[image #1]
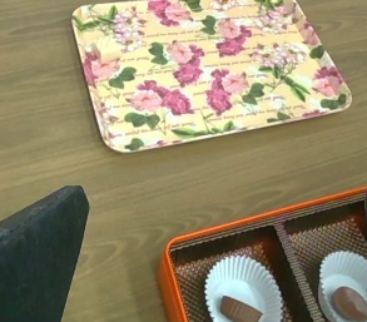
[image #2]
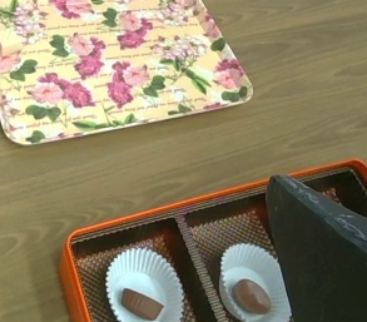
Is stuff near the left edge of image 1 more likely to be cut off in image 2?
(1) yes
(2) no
1
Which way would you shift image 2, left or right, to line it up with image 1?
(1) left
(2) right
2
